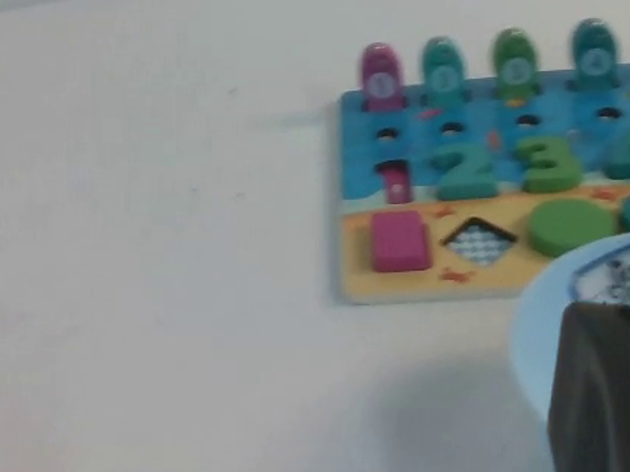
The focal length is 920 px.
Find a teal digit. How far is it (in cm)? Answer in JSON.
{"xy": [468, 177], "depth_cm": 41.6}
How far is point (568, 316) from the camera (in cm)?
11.5
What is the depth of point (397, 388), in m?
0.327
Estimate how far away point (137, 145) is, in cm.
51.3
